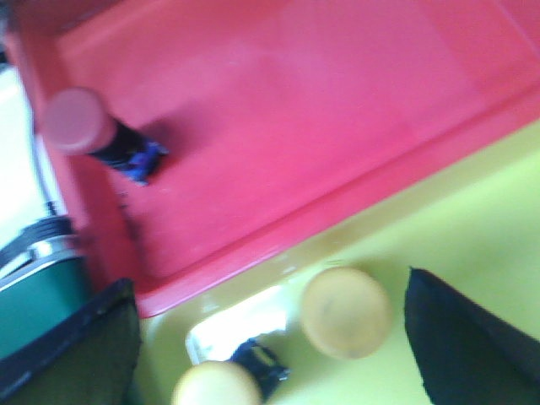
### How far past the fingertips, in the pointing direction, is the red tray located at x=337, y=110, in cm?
Approximately 17.7 centimetres.

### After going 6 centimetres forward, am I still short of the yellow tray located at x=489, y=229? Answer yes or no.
Yes.

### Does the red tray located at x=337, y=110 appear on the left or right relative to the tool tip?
Right.

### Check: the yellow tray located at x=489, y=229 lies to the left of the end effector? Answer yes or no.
No.

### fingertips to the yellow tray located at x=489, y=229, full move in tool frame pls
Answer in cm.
12.6 centimetres to the right, 3.2 centimetres down and 11.6 centimetres forward.

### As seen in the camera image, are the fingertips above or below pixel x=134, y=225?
Below.

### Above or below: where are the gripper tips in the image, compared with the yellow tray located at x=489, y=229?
Below.

